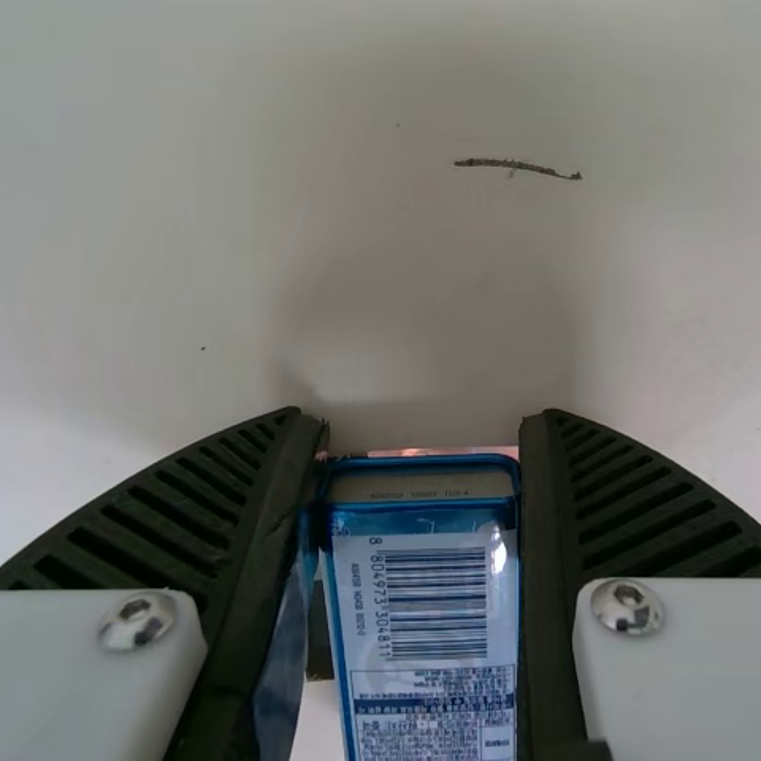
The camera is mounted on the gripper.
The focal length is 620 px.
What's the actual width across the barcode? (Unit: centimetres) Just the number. 1.8
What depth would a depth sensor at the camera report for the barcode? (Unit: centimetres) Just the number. 11.4
